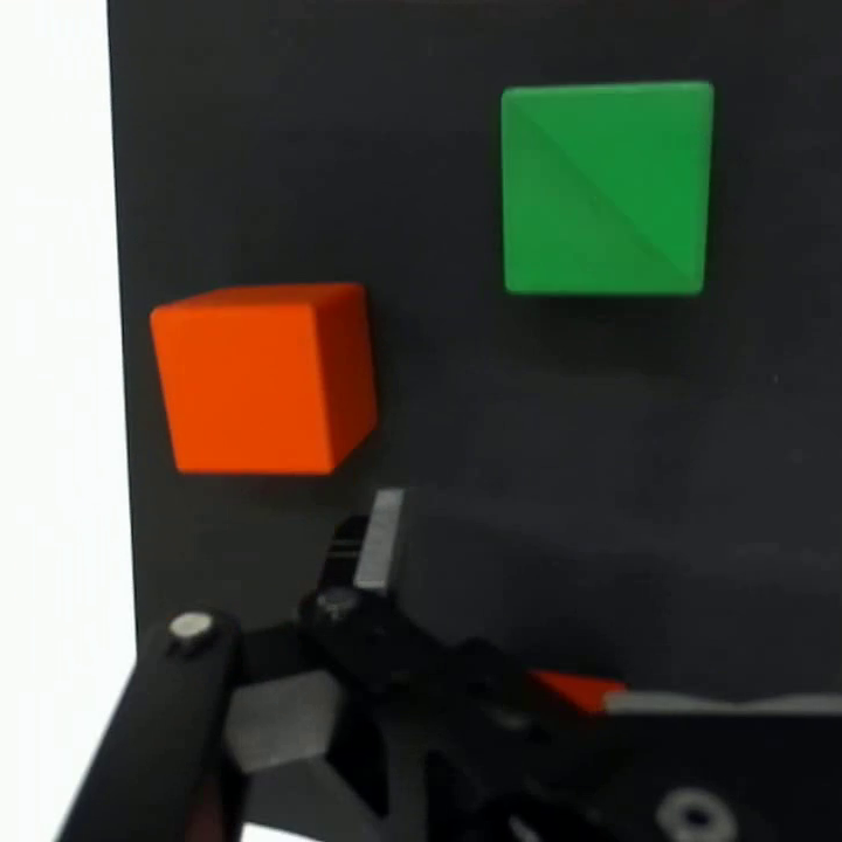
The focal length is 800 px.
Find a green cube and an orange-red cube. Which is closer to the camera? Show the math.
Green cube: pixel (607, 188), depth ≈ 19.3 cm
Orange-red cube: pixel (262, 380), depth ≈ 22.2 cm
Comparison: 19.3 < 22.2
Closer: green cube
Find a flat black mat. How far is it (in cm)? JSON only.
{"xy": [800, 399], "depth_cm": 24.9}
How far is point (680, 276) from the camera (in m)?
0.196
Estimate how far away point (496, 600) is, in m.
0.287
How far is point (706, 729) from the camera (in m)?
0.087
